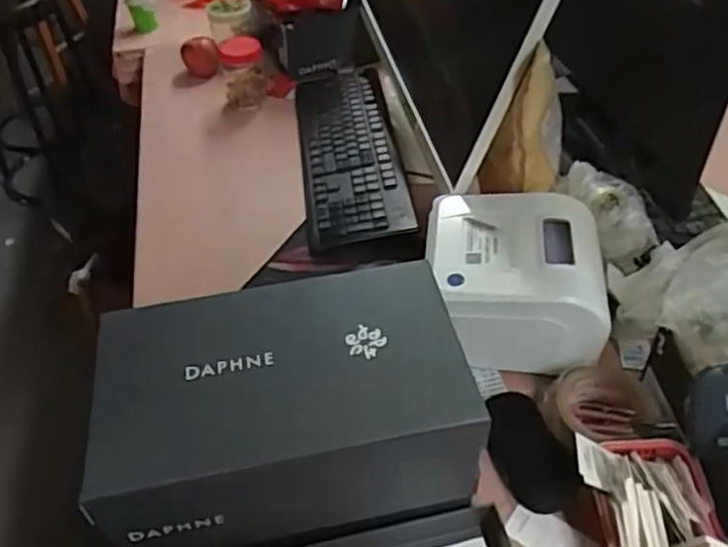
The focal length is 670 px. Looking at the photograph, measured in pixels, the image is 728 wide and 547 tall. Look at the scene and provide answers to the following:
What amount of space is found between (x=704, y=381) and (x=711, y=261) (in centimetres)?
18.9

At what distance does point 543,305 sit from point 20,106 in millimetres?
1767

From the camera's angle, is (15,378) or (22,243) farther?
(22,243)

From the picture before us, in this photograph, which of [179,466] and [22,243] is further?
[22,243]

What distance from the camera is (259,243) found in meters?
1.048

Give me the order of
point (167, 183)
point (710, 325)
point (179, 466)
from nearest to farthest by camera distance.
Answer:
point (179, 466), point (710, 325), point (167, 183)

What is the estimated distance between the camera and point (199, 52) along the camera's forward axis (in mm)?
1136

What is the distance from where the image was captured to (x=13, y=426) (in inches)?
58.92

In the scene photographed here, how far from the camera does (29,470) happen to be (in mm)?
1473

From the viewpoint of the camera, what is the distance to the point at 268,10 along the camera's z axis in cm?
113.2

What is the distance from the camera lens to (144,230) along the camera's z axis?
1.166m

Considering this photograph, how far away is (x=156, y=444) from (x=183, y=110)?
2.656ft

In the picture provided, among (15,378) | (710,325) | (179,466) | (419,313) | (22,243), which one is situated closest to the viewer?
(179,466)

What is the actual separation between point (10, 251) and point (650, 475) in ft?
5.425

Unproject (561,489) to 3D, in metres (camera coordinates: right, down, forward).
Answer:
(0.189, 0.206, 0.648)

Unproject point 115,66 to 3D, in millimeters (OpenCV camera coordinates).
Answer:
(-489, -407, 1316)

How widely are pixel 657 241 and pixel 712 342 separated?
0.196 m

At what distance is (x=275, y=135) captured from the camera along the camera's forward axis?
3.613 feet

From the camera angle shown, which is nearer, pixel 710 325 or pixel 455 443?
pixel 455 443

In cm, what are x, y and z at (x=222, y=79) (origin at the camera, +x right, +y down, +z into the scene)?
(-23.5, -32.2, 110.8)

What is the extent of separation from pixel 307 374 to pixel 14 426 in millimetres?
1221

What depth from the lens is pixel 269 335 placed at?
0.562 meters

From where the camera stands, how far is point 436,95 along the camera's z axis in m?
0.981
